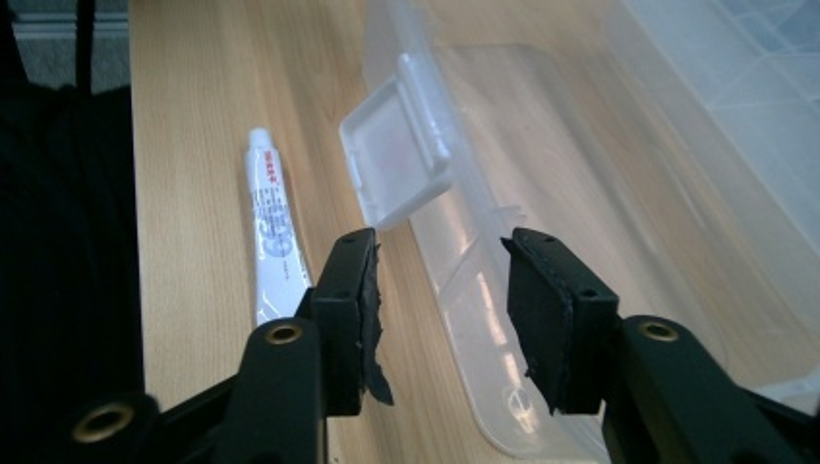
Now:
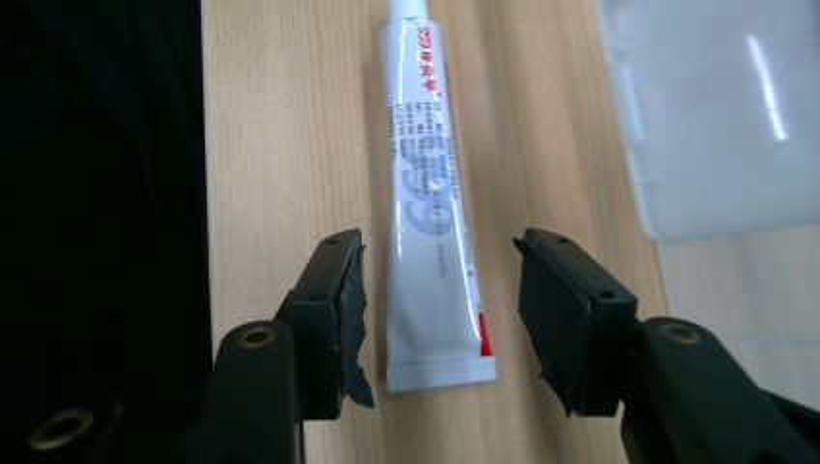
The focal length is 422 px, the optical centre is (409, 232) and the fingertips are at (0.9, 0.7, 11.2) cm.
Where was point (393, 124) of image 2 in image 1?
[253, 201]
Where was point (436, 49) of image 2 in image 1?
[275, 161]
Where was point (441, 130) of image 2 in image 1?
[281, 202]
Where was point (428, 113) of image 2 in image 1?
[272, 193]
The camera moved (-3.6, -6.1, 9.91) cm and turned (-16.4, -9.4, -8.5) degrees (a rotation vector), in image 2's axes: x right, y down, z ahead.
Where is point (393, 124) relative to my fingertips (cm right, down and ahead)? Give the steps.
Same point in image 1: (253, 201)
Lens distortion: small
With the camera's turn undone = (253, 201) rotated by (16.4, 9.4, 8.5) degrees = (335, 59)
Parallax in y = 59 - 124 = -65 px
Pixels from centre = 59 - 232 = -173 px
Depth = (focal length * move down - pixels from centre * move ahead) / parallax = (422 * (-6.1) - (-173) * 9.91) / (-65) = (-2574.2 - (-1714.43)) / (-65) = -859.77 / (-65) = 13.2 cm
Right of the camera = (x - centre x) * depth / focal length = (393 - 409) * 13.2 / 422 = -0.5 cm
Down from the camera = (y - centre y) * depth / focal length = (124 - 232) * 13.2 / 422 = -3.4 cm
Offset = (right, down, depth) - fingertips = (-0.5, -3.4, 13.2) - (0.9, 0.7, 11.2) = (-1.4, -4.1, 2.0) cm
Between the fingers? no
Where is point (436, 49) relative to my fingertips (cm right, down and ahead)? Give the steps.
Same point in image 1: (275, 161)
Lens distortion: small
With the camera's turn undone = (275, 161) rotated by (16.4, 9.4, 8.5) degrees = (361, 16)
Parallax in x = 361 - 436 = -75 px
Pixels from centre = 361 - 409 = -48 px
Depth = (focal length * move right - pixels from centre * move ahead) / parallax = (422 * (-3.6) - (-48) * 9.91) / (-75) = (-1519.2 - (-475.68)) / (-75) = -1043.52 / (-75) = 13.9 cm
Right of the camera = (x - centre x) * depth / focal length = (436 - 409) * 13.9 / 422 = 0.9 cm
Down from the camera = (y - centre y) * depth / focal length = (49 - 232) * 13.9 / 422 = -6.0 cm
Offset = (right, down, depth) - fingertips = (0.9, -6.0, 13.9) - (0.9, 0.7, 11.2) = (0.0, -6.7, 2.7) cm
Between the fingers? no
